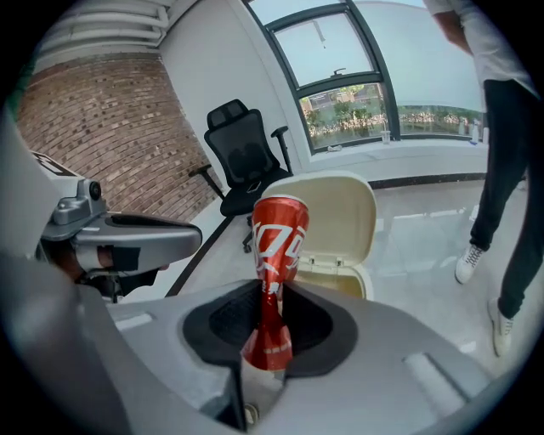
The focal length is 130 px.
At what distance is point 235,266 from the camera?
95.3 centimetres

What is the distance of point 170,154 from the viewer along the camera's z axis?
38.28 inches

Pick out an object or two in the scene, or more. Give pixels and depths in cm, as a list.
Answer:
- red drink can [280,245]: 9.7 cm

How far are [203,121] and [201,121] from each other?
2.6cm

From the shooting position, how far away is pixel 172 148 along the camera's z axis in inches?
38.68

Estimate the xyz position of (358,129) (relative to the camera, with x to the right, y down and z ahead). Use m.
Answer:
(0.869, -0.903, 1.016)

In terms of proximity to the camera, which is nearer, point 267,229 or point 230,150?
point 267,229

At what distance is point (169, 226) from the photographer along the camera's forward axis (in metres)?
0.103

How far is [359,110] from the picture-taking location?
88.8 centimetres

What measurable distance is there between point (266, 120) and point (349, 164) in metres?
0.838

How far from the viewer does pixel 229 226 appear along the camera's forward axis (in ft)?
4.852

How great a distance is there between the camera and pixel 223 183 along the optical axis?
157.1 cm

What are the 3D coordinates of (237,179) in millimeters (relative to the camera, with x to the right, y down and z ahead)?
(-316, -333, 1080)

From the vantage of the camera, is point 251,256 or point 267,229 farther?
point 251,256

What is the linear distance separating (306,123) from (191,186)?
1.357 m

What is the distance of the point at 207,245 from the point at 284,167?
1.119m

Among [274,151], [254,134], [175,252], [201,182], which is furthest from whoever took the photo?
[201,182]

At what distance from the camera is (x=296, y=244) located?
10.2cm
